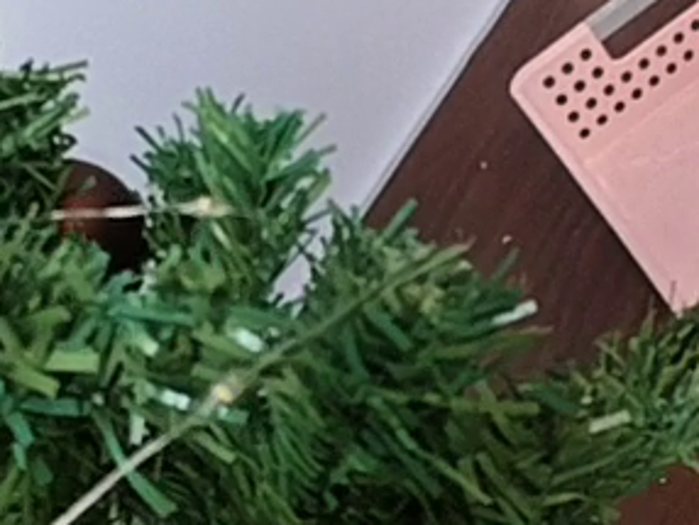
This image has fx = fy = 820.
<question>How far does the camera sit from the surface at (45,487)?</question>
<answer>10.2 centimeters</answer>
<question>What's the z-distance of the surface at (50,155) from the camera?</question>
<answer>16.3 centimeters</answer>
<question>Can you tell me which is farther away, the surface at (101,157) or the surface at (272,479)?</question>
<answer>the surface at (101,157)</answer>
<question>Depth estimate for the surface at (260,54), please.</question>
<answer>64.2 centimeters</answer>
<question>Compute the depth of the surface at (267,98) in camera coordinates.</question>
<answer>65.3 centimeters</answer>
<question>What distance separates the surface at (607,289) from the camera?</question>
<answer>46.3 centimeters</answer>
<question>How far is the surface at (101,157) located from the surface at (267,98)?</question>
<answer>14.6 centimeters</answer>
